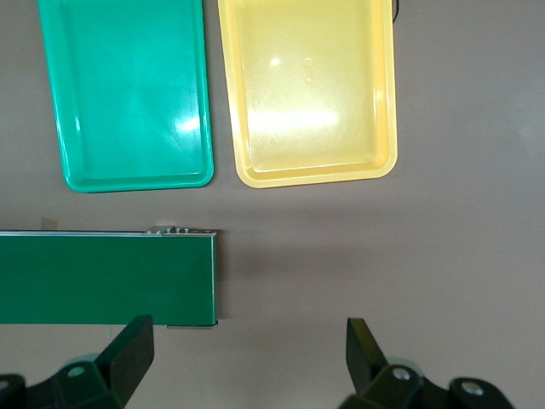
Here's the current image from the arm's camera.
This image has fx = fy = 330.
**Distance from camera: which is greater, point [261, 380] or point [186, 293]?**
point [261, 380]

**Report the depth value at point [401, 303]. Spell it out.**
sixty centimetres

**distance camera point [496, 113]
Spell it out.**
fifty-five centimetres

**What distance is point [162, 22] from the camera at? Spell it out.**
fifty-three centimetres

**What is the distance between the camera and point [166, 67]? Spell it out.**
fifty-four centimetres

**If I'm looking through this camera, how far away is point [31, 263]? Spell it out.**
fifty-two centimetres

